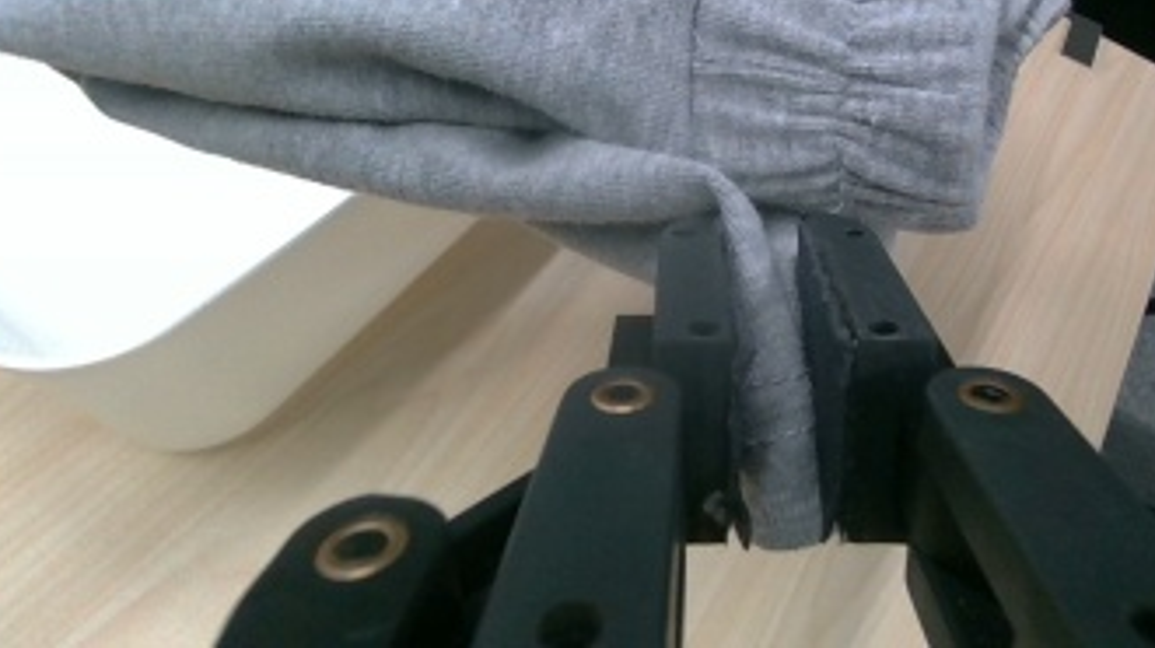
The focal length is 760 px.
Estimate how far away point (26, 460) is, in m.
0.26
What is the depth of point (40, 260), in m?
0.30
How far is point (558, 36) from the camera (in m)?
0.12
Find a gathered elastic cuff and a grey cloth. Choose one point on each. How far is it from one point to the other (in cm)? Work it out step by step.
Gathered elastic cuff: at (841, 43), depth ≈ 11.7 cm
Grey cloth: at (589, 22), depth ≈ 11.9 cm
Difference across the image ≈ 3.9 cm
Depth difference = 11.9 - 11.7 = 0.2 cm
Distance = √(difference across the image² + depth difference²) = √(3.9² + 0.2²) = 3.9 cm
